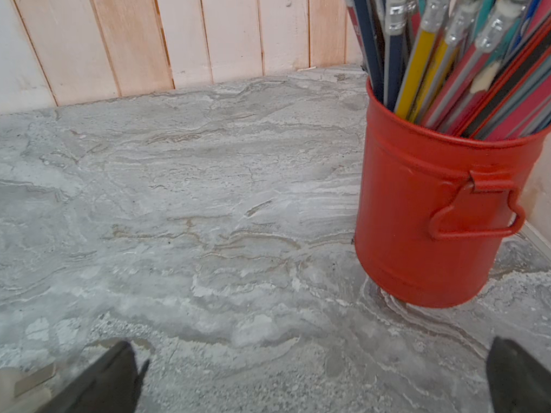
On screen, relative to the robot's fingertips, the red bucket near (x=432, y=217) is higher.
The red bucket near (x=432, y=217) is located 10.3 cm from the end effector's fingertips.
